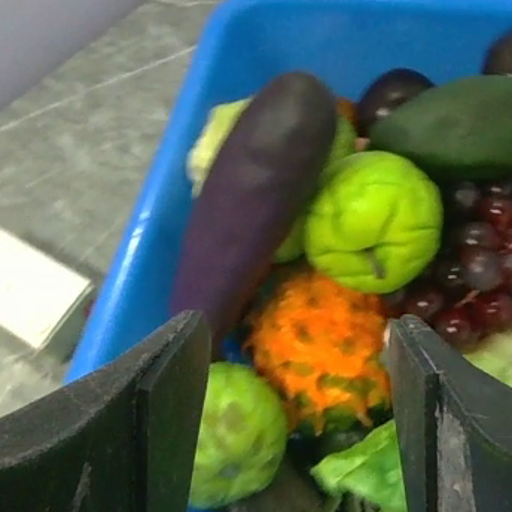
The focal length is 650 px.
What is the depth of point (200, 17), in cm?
62.0
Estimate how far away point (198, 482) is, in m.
0.302
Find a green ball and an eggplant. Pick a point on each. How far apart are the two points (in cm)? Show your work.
Green ball: at (243, 436), depth ≈ 29.9 cm
Eggplant: at (261, 185), depth ≈ 28.7 cm
Gap across the image ≈ 11.5 cm
Depth gap = 29.9 − 28.7 = 1.2 cm
Straight-line distance = √(gap across the image² + depth gap²) = √(11.5² + 1.2²) = 11.6 cm
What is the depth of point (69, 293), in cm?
44.4
